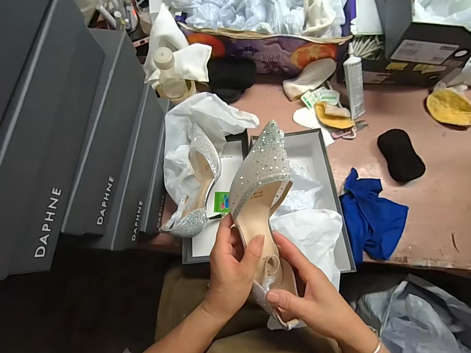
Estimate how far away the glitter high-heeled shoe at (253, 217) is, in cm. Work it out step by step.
Edge pixels: (275, 120), (284, 328)
True span across the view ≈ 27.4 cm
Span in pixels = √((284 - 275)² + (328 - 120)²) = 208 px
Focal length ≈ 240 px
Depth = focal length · true span / span in pixels = 240 · 27.4 / 208 = 31.6 cm
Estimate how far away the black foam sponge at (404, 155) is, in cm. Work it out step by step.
Edge pixels: (388, 130), (413, 180)
True span across the view ≈ 13.4 cm
Span in pixels = √((413 - 388)² + (180 - 130)²) = 56 px
Depth = focal length · true span / span in pixels = 240 · 13.4 / 56 = 57.4 cm
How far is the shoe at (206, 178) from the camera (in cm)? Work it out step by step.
Edge pixels: (207, 136), (176, 236)
True span across the view ≈ 23.3 cm
Span in pixels = √((207 - 176)² + (236 - 136)²) = 105 px
Depth = focal length · true span / span in pixels = 240 · 23.3 / 105 = 53.3 cm
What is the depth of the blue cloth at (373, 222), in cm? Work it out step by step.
Edge pixels: (354, 168), (355, 263)
True span across the view ≈ 21.5 cm
Span in pixels = √((355 - 354)² + (263 - 168)²) = 95 px
Depth = focal length · true span / span in pixels = 240 · 21.5 / 95 = 54.3 cm
